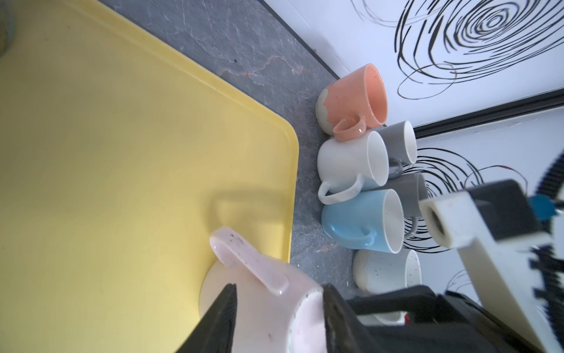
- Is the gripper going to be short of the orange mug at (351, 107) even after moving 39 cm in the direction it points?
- No
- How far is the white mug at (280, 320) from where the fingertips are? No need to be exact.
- That's about 5 cm.
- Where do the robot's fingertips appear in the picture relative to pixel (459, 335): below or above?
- In the picture, the robot's fingertips are above pixel (459, 335).
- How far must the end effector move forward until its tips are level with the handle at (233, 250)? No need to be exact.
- 6 cm forward.
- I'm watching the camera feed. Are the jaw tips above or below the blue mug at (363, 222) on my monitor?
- The jaw tips appear below the blue mug at (363, 222) in the picture.
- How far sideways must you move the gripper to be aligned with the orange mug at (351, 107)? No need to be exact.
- Around 11 cm to the right.
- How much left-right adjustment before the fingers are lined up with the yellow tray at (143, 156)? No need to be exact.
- My estimate is 11 cm to the left.
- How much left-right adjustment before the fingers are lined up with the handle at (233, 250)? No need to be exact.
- That's 4 cm to the left.
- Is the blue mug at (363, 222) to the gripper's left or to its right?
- My answer: right.
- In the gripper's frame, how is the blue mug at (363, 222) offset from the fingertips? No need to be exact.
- It's 11 cm to the right, 8 cm down and 15 cm forward.
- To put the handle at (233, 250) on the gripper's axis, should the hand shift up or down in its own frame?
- For pointing at the handle at (233, 250), the required vertical shift in gripper coordinates is down.
